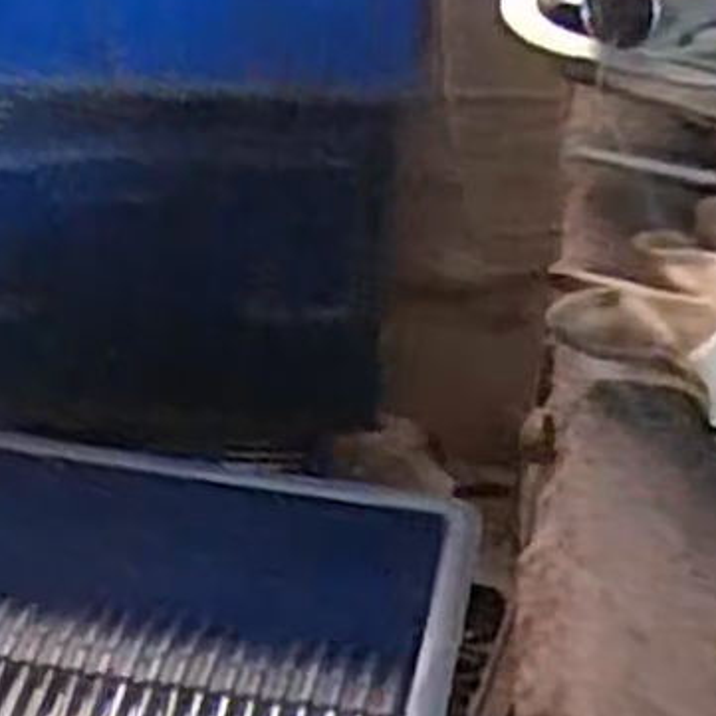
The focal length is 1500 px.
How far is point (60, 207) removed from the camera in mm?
937

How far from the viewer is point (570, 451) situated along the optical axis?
1.532 ft

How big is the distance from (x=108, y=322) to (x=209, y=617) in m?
0.314

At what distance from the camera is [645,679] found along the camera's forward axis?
391 millimetres

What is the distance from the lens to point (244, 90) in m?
0.881

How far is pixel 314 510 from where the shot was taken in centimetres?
71.5

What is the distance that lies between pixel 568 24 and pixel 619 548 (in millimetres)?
215

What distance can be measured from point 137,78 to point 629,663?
0.603 meters

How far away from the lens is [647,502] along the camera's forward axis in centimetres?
44.1

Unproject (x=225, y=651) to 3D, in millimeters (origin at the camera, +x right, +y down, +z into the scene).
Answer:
(-65, 143, 725)

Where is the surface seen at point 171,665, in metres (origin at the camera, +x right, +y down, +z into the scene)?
(-0.091, 0.150, 0.723)

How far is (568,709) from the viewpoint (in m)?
0.388

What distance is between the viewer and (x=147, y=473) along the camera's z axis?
72.5 cm

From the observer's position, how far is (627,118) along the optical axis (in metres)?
0.586

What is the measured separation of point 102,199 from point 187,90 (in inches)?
3.72

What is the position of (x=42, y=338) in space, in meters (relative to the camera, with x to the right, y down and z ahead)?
(-0.215, -0.013, 1.008)

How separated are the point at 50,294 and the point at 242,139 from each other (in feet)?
0.579
